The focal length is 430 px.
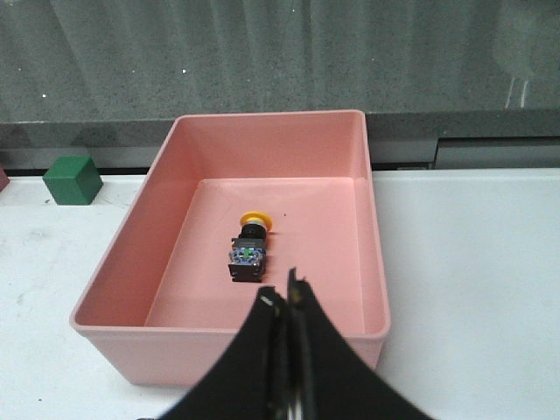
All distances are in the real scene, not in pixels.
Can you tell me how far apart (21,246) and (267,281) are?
1.055 feet

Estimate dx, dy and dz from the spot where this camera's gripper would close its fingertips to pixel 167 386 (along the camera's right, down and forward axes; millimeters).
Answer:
(-101, 135, 272)

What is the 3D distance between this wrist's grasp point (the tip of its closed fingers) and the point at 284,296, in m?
0.321

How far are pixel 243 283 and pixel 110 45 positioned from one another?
1.882ft

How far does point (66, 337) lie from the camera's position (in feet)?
1.438

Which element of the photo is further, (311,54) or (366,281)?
(311,54)

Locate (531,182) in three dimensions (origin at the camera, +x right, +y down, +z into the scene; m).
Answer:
(0.326, -0.022, 0.557)

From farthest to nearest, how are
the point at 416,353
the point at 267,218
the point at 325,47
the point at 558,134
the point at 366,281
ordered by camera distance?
the point at 325,47 > the point at 558,134 > the point at 267,218 > the point at 366,281 > the point at 416,353

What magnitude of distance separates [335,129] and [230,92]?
17.3 centimetres

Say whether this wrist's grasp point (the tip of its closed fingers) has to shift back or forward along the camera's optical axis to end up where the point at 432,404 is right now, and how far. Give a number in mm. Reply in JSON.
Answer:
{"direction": "forward", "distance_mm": 242}

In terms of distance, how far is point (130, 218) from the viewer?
41.7 cm

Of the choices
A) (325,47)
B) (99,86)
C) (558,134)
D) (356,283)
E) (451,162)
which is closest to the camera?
(356,283)

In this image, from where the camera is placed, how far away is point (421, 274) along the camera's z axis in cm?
46.1

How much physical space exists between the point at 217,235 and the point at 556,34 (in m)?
0.616

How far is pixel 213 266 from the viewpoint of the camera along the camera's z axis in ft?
1.610

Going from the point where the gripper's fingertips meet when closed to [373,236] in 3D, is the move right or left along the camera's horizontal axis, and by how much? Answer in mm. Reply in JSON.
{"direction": "right", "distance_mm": 81}

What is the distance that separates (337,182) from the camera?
23.03 inches

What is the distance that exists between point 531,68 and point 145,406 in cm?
62.9

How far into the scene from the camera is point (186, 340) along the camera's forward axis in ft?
1.056

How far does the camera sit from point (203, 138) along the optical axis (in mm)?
569

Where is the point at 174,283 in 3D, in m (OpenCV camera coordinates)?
(-0.113, 0.092, 0.476)

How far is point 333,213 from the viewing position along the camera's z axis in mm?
540

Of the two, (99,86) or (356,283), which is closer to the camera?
(356,283)

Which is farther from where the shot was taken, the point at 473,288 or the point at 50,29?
the point at 50,29

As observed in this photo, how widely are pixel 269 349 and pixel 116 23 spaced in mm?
969

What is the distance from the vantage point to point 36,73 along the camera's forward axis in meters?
0.727

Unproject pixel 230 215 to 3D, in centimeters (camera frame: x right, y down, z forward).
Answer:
(-6.0, 2.0, 55.3)
